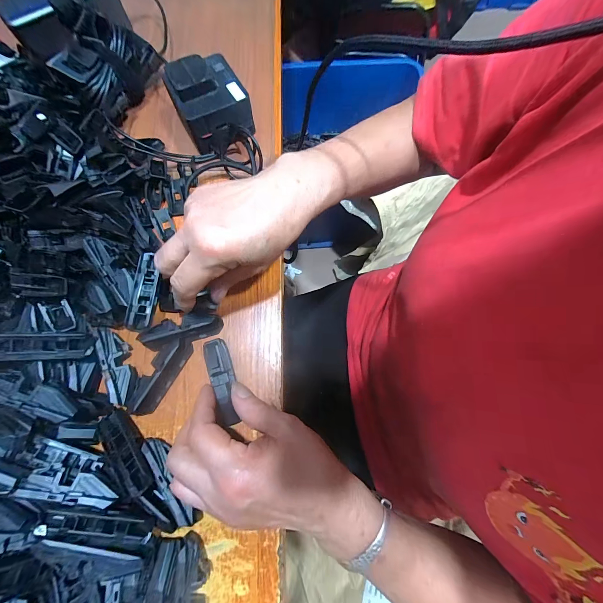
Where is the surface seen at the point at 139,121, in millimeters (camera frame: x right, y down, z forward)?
(-195, -217, 337)

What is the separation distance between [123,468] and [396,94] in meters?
1.09

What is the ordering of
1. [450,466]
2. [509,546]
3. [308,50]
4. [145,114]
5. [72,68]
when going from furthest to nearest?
[308,50], [145,114], [72,68], [450,466], [509,546]

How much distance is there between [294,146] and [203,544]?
1066 millimetres

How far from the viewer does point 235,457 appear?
181 millimetres

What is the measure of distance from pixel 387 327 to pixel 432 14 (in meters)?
0.90

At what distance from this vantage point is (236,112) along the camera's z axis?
0.974 ft

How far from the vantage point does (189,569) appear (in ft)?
0.67

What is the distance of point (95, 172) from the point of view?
0.28m

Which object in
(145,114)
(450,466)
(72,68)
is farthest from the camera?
(145,114)

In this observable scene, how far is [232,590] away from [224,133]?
0.42 m

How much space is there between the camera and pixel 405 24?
732 mm

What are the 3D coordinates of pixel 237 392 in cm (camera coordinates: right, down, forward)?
(-5.4, 7.7, 23.6)

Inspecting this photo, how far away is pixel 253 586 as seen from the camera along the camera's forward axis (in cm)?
21.4

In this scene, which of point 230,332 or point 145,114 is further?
point 145,114

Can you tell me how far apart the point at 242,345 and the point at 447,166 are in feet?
0.86

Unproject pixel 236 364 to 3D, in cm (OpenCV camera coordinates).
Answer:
(-6.1, 5.9, 26.3)

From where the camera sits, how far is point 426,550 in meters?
0.20

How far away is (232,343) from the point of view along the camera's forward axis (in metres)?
0.27

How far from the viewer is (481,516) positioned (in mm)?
200

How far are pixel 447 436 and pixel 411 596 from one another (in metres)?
0.11

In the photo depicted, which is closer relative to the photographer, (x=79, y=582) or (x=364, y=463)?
(x=79, y=582)

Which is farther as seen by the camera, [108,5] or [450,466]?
[108,5]
